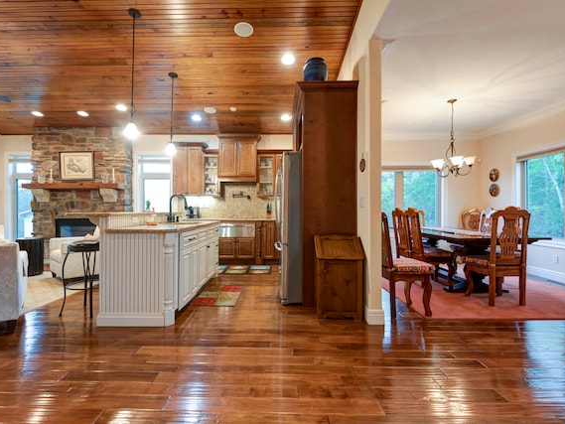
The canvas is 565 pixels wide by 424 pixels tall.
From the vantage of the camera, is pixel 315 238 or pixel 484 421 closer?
pixel 484 421

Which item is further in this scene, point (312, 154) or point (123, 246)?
point (312, 154)

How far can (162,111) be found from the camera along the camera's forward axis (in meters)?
5.35

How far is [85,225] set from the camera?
19.2ft

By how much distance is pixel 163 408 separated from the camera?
5.07ft

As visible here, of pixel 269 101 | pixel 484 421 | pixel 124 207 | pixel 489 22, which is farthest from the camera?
pixel 124 207

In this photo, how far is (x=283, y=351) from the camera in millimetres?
2207

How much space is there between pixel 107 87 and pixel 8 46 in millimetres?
1222

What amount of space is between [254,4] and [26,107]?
16.0ft

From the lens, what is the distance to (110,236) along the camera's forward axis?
2567mm

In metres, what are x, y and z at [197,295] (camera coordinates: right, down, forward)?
(-1.07, 1.04, 3.60)

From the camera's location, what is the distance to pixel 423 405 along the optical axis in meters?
1.62

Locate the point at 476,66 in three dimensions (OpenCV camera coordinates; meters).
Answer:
(2.25, -1.70, 3.45)

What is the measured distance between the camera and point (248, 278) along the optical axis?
4.57m

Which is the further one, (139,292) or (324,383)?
(139,292)

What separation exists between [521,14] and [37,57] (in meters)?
5.41

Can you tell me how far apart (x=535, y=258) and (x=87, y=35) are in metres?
7.47

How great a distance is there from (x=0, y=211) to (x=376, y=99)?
25.9 ft

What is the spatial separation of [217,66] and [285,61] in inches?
37.3

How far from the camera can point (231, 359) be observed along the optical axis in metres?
2.06

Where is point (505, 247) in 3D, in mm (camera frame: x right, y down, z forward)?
(2500, 400, 3340)

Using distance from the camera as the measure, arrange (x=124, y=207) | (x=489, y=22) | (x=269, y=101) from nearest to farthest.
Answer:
(x=489, y=22), (x=269, y=101), (x=124, y=207)

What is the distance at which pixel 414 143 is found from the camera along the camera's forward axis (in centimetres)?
637
